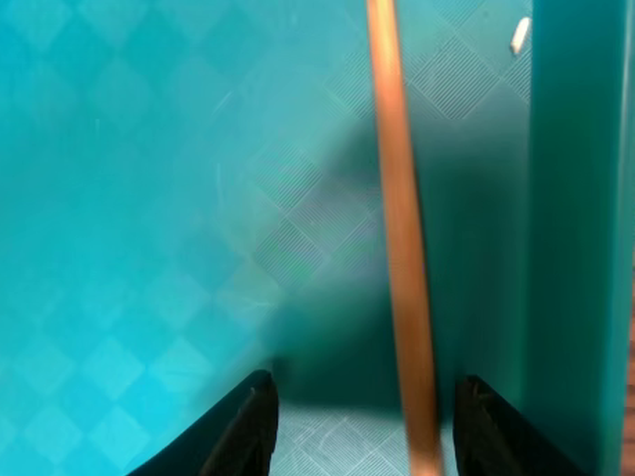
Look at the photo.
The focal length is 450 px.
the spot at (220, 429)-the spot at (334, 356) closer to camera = spot at (220, 429)
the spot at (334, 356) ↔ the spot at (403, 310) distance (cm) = 2
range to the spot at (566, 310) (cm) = 8
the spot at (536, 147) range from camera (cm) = 8
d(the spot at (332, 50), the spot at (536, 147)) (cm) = 4
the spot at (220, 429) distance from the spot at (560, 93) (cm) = 8
